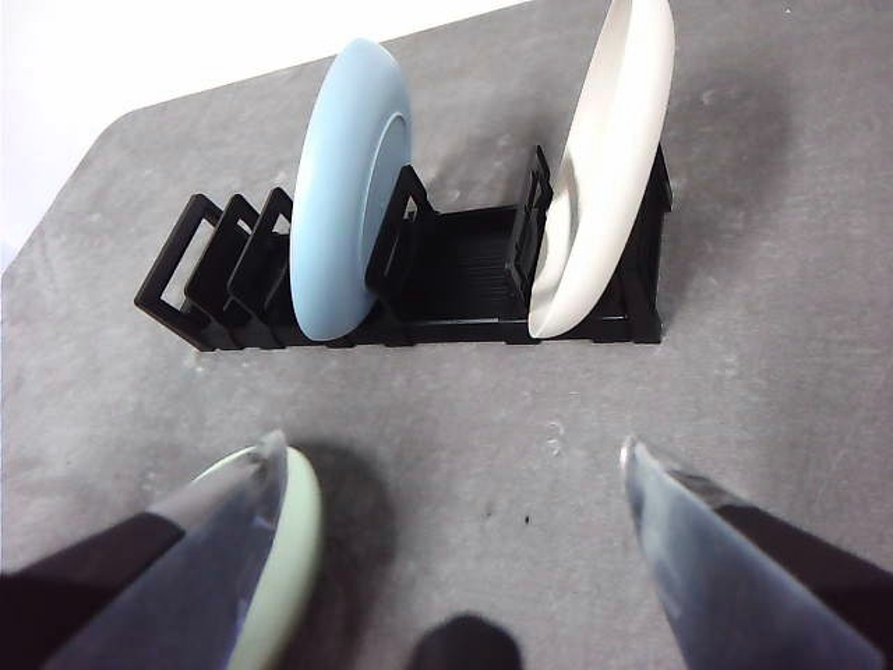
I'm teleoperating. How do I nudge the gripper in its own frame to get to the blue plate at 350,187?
5.7 cm left / 2.3 cm up / 22.9 cm forward.
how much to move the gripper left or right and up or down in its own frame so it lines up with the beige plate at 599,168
6.0 cm right / 4.1 cm up.
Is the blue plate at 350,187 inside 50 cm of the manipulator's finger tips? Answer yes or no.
Yes.
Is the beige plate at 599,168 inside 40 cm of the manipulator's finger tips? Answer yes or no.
Yes.
